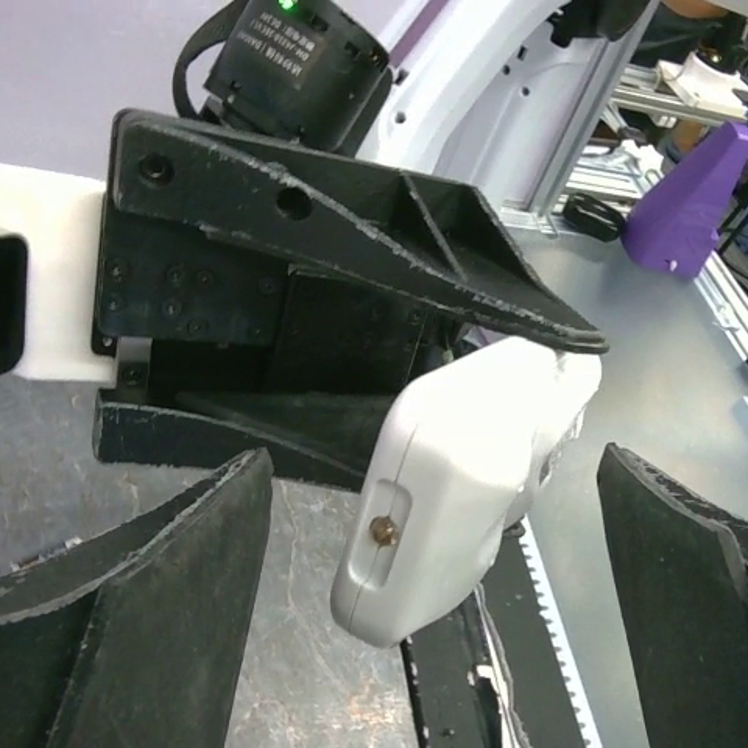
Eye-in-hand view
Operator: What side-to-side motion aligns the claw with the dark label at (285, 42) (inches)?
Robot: 2.2 to the left
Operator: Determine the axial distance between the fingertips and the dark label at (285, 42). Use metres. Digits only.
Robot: 0.176
